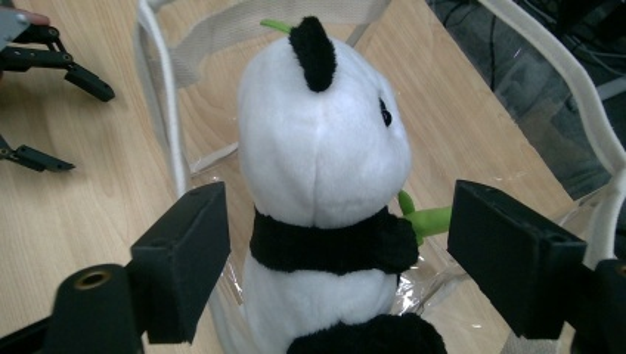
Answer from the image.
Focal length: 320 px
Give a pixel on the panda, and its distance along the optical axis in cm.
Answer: (318, 164), 14.9 cm
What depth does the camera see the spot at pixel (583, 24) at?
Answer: 165.1 cm
